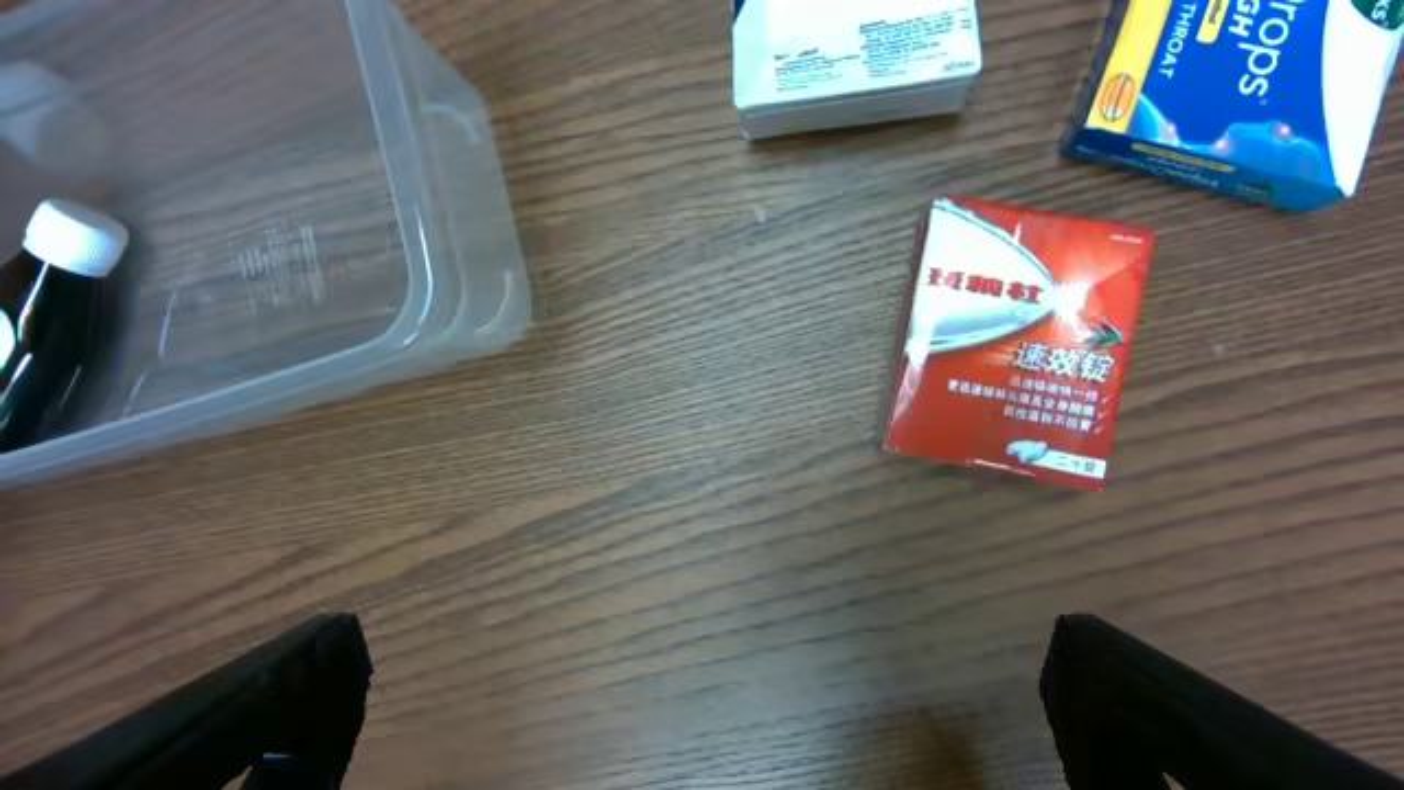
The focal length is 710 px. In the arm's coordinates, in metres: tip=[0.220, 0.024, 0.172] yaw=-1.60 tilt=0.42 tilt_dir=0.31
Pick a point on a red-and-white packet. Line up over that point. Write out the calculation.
Red-and-white packet: at (1032, 275)
Spot straight below the gripper: (766, 469)
Offset right in the picture ~ 0.087 m
Offset up in the picture ~ 0.071 m
Picture right, in the arm's axes = (cos(yaw), sin(yaw)) = (cos(-1.60), sin(-1.60)) = (-0.029, -1.000)
Picture up, in the arm's axes = (-sin(yaw), cos(yaw)) = (1.000, -0.029)
Move = offset right * picture right + offset up * picture up = 0.087 * (-0.029, -1.000) + 0.071 * (1.000, -0.029) = (0.068, -0.089) m
Target = tip + move = (0.220, 0.024) + (0.068, -0.089) = (0.288, -0.065) m
Distance to move = sqrt(0.068**2 + (-0.089)**2) = 0.112 m
Lined up before moving (within 0.02 m)? 0.112 >= 0.02, so no
